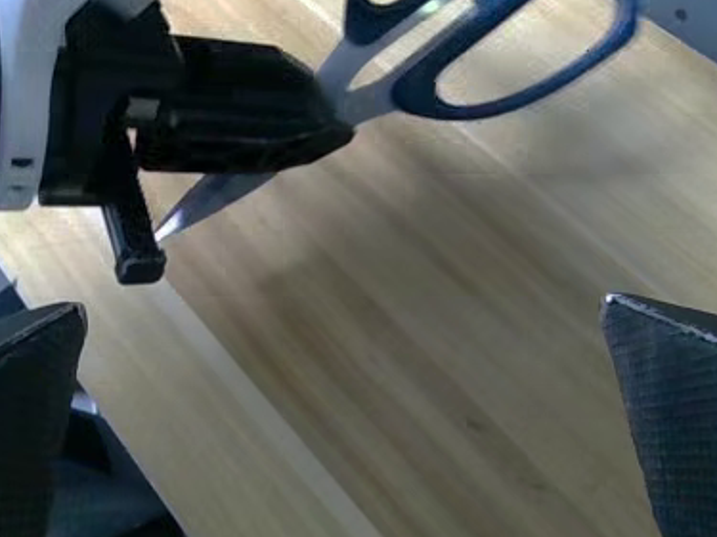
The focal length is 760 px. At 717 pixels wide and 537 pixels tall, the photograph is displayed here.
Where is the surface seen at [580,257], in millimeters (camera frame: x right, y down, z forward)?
(85, -5, 302)

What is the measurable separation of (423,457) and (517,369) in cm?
4.7

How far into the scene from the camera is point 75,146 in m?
0.195

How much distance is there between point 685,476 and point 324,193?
248mm

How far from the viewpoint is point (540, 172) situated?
1.049ft

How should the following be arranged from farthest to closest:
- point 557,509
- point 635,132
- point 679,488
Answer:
point 635,132, point 557,509, point 679,488

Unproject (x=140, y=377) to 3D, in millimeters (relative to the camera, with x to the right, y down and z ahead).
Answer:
(-89, 44, 298)

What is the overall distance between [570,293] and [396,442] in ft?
0.286

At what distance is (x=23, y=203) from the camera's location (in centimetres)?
20.4

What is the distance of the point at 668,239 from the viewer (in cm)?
30.2

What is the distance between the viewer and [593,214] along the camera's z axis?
30.9cm

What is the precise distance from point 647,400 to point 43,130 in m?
0.154

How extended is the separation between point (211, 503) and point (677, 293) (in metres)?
0.190

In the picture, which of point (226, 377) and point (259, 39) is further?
point (259, 39)

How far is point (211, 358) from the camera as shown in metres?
0.299

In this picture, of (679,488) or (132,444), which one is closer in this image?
(679,488)

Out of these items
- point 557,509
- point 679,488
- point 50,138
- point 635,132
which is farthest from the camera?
point 635,132

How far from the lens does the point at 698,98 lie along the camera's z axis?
12.92 inches

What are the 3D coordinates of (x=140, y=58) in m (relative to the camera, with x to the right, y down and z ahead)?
(-0.056, -0.054, 0.186)

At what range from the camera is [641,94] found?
0.331 metres

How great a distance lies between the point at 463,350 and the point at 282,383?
0.231ft

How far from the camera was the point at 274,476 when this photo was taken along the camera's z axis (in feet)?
0.913

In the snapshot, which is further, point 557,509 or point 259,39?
point 259,39
